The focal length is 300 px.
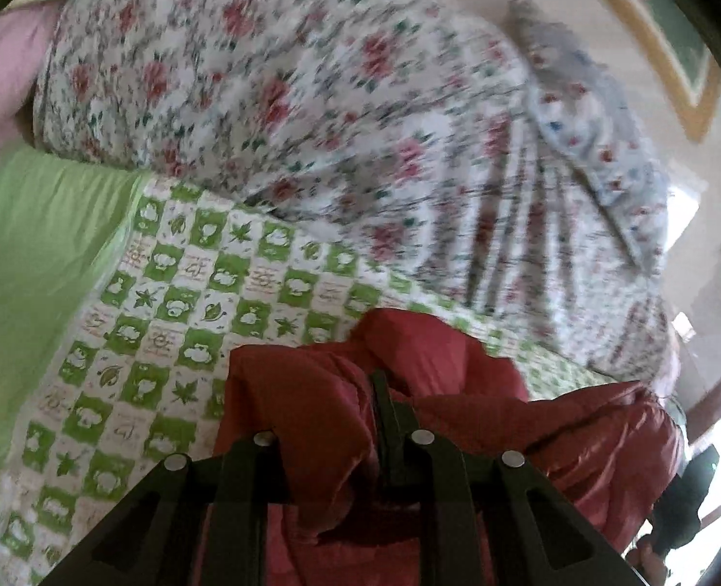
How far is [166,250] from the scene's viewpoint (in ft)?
0.952

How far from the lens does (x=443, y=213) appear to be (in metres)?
0.331

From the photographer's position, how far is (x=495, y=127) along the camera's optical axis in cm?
26.2

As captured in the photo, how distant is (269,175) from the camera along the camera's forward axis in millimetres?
295

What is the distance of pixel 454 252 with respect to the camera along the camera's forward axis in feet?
1.220

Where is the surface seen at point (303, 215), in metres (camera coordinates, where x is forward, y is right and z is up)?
(0.334, -0.064, 0.090)

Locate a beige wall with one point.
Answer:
(574,14)

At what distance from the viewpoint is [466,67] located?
0.223m

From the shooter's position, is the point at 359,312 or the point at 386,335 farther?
the point at 359,312

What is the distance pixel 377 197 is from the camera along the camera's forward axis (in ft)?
1.033

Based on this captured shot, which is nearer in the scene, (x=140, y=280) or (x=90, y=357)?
(x=90, y=357)

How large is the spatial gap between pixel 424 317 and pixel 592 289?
415 millimetres

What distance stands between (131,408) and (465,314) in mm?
436

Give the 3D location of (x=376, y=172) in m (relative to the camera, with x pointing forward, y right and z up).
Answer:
(0.292, 0.017, 0.124)

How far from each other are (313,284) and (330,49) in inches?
10.18

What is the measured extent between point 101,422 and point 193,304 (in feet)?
0.523

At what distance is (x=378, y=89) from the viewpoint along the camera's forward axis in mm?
235
